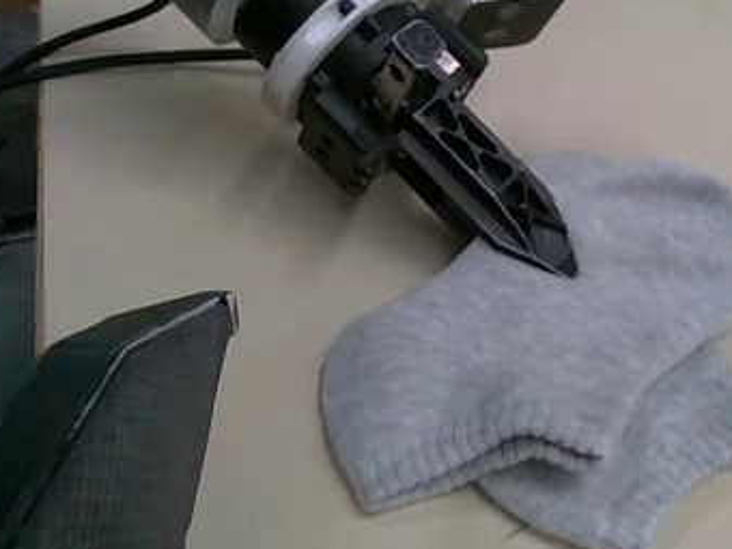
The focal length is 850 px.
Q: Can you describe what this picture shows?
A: A black robot gripper reaches down to a pair of grey socks on a pale tabletop, with a dark gripper finger in the near left corner.
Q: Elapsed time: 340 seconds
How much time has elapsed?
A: 340 seconds
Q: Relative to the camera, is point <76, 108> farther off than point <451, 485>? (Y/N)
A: Y
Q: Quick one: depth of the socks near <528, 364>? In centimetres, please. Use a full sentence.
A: The distance from the camera to the socks near <528, 364> is 23.4 cm.
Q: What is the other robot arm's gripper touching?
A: A grey sock
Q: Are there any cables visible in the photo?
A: Yes, black cables
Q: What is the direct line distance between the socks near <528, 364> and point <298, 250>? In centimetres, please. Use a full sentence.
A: A string stretched from the socks near <528, 364> to point <298, 250> would measure 9.8 cm.
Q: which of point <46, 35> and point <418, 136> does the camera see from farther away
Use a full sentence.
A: Of point <46, 35> and point <418, 136>, the more remote from the camera is point <46, 35>.
